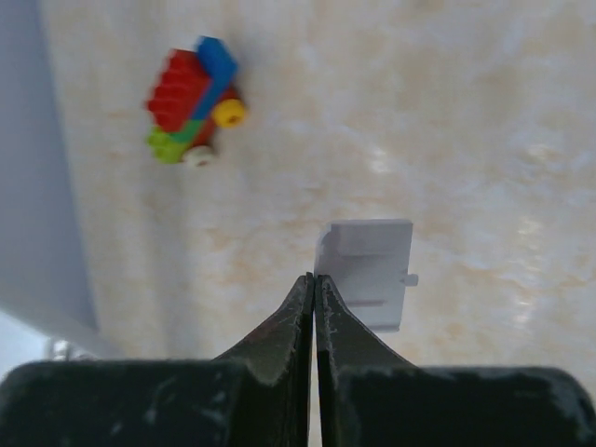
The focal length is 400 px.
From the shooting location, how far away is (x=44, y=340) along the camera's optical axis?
0.661ft

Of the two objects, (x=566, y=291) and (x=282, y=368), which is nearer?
(x=282, y=368)

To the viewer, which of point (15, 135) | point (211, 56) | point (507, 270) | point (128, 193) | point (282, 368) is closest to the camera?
point (282, 368)

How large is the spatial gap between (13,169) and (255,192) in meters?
0.44

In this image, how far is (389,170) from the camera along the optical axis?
0.989 feet

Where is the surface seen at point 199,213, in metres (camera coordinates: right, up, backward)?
(-0.108, 0.011, -0.457)

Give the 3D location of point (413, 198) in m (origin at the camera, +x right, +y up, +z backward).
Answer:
(0.086, 0.018, -0.294)

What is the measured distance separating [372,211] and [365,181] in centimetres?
2.5

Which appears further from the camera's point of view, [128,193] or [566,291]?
[128,193]

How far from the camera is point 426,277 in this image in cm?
30.1

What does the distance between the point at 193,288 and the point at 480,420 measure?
0.49m

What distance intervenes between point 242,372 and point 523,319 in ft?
0.92

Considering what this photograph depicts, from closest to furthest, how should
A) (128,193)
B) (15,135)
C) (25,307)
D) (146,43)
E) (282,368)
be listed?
(282,368) < (25,307) < (146,43) < (128,193) < (15,135)

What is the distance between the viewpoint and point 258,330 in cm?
9.5

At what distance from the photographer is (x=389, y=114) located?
0.958 feet

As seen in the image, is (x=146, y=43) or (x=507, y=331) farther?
(x=146, y=43)

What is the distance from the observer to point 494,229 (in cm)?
26.2

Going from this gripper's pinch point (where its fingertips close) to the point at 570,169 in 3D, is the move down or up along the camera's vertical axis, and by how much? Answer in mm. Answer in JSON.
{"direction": "up", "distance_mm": 53}

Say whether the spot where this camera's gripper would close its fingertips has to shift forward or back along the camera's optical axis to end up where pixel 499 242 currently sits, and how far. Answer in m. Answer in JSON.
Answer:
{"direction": "forward", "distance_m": 0.113}

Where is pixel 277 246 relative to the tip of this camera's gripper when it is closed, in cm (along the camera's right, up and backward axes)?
(-2.5, -0.1, -24.3)

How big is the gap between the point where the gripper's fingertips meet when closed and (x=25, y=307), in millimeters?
159

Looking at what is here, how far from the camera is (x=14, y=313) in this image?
0.21 meters

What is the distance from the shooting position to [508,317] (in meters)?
0.27

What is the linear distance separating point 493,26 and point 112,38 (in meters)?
0.43

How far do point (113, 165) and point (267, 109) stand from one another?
0.945 ft

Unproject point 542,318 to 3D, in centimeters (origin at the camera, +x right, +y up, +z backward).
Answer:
(16.2, -6.3, -25.4)

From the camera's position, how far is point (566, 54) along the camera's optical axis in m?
0.22
